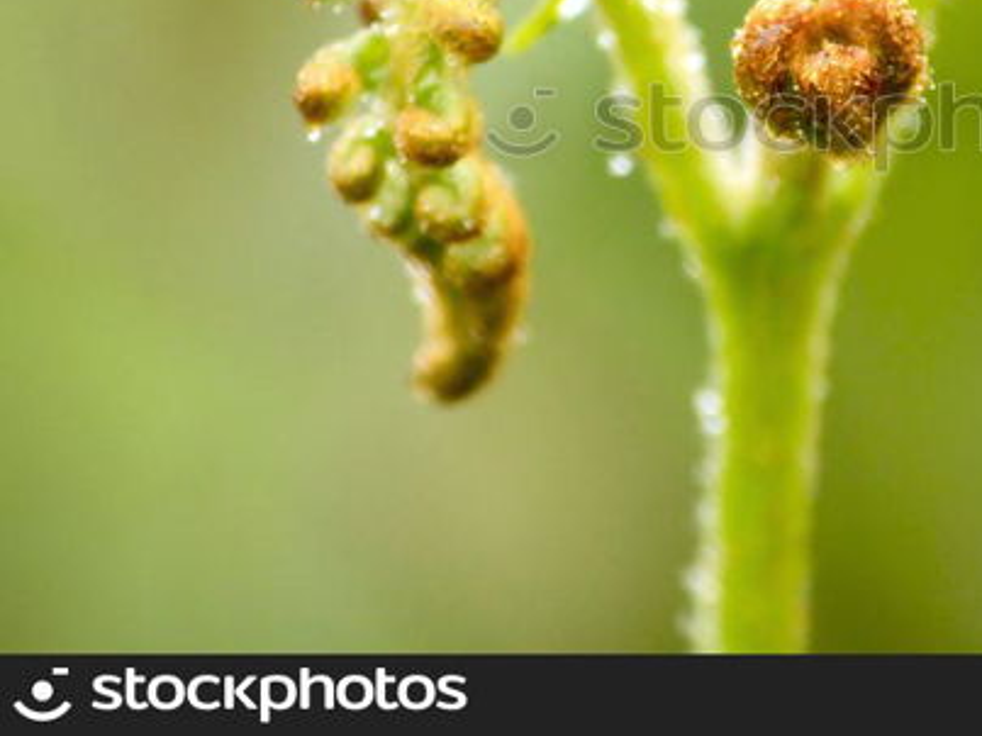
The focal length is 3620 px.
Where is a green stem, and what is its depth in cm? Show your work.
Position in the image: (766, 408)
Endpoints: (741, 651), (795, 154)
Size in pixels = √((795 - 741)² + (651 - 154)²) = 500 px
Actual size ≈ 2.2 cm
Distance from the camera = focal length · actual size / size in pixels = 3620 · 2.2 / 500 = 15.9 cm
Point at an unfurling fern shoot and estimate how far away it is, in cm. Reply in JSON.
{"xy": [817, 93], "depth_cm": 14.9}
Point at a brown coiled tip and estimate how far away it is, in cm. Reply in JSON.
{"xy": [829, 62], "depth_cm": 14.8}
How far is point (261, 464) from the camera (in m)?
0.235
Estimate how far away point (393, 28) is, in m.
0.153
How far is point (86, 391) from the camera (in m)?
0.229
